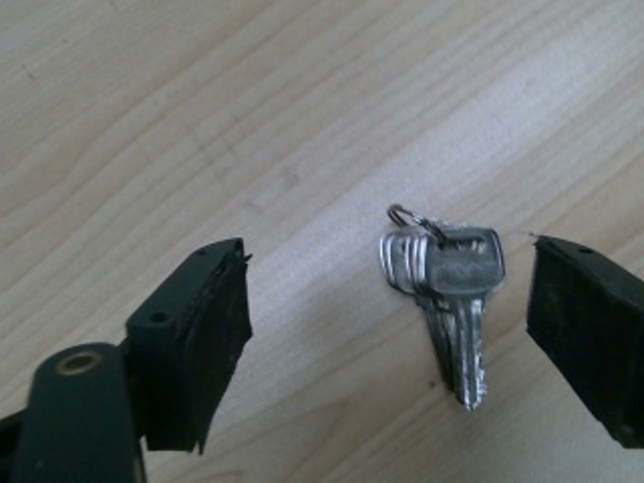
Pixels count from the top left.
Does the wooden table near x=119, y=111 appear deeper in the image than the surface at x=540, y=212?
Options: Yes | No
Yes
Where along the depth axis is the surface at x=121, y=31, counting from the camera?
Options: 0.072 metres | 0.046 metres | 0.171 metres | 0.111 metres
0.171 metres
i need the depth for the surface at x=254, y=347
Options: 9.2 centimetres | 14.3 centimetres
14.3 centimetres
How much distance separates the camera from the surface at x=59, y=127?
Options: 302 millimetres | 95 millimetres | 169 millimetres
169 millimetres
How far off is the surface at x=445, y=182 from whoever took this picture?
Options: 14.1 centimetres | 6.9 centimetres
14.1 centimetres
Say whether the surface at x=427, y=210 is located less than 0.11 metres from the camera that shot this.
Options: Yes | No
No
